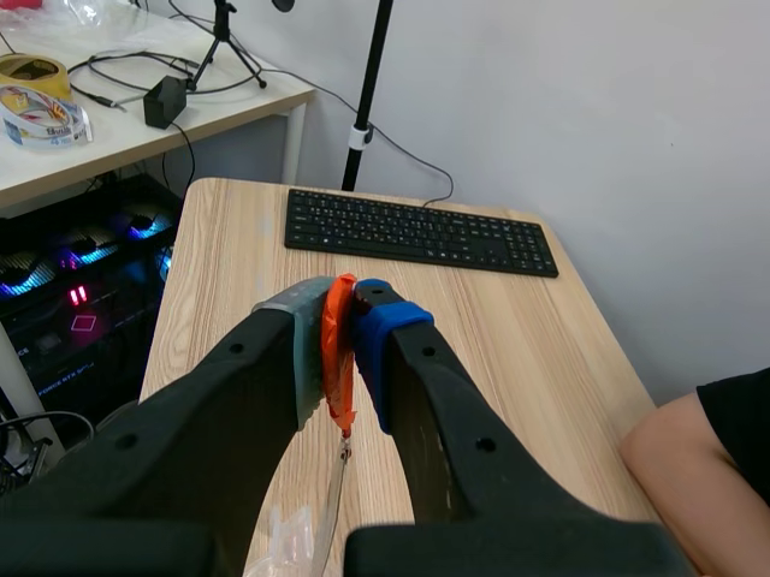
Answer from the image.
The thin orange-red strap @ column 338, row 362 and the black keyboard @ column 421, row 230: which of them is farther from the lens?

The black keyboard.

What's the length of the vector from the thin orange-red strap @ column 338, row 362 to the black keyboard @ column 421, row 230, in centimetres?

Around 59.7 centimetres.

